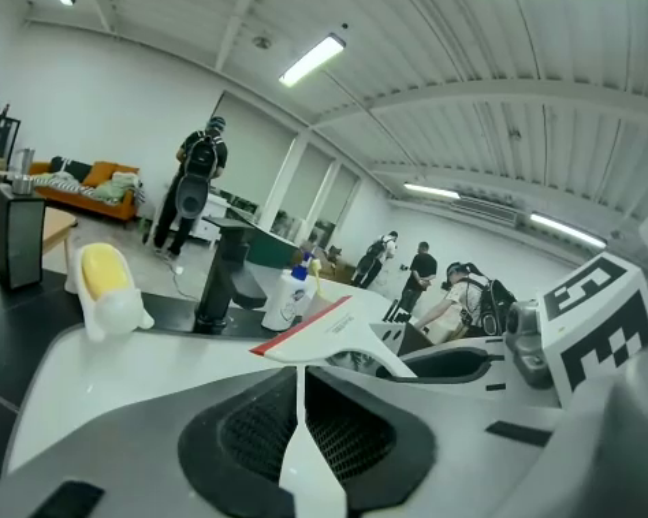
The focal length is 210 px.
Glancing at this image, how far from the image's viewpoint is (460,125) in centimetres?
211.6

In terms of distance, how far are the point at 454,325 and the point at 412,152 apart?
3.12 metres

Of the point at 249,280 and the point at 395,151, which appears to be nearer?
the point at 249,280

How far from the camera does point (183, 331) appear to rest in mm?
263

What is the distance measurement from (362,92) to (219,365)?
10.598 ft

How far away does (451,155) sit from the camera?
2828mm

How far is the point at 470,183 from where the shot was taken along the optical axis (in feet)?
9.53

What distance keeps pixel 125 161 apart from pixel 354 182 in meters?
4.46

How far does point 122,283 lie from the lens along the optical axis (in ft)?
0.67

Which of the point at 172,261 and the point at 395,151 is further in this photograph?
the point at 395,151

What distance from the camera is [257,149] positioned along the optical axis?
3370 millimetres

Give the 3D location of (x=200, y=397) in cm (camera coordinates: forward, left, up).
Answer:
(6.2, 4.7, -5.4)

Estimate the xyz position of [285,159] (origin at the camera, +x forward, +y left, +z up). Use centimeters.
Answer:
(372.6, 72.0, 194.0)

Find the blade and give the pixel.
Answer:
(319, 323)

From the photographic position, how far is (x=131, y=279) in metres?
0.23

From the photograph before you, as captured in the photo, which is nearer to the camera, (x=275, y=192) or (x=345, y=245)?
(x=275, y=192)

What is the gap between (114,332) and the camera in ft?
0.56

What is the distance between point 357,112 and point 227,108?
2128 millimetres
